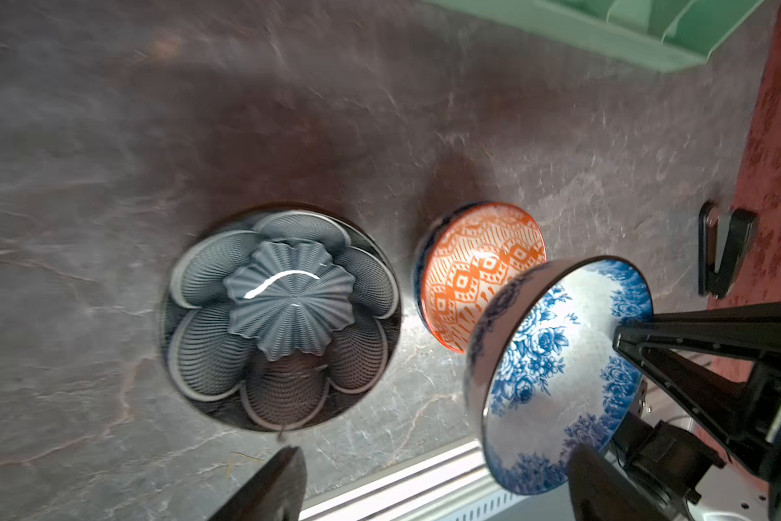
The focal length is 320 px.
The side offset from the fingertips to the dark flower-shaped bowl @ (284, 311) works out to 96 mm left.
The blue-white floral bowl @ (554, 371) is located 131 mm from the end effector's fingertips.
Seen from the wrist camera, the orange geometric bowl @ (471, 273) is offset from the fingertips by 35 mm right.
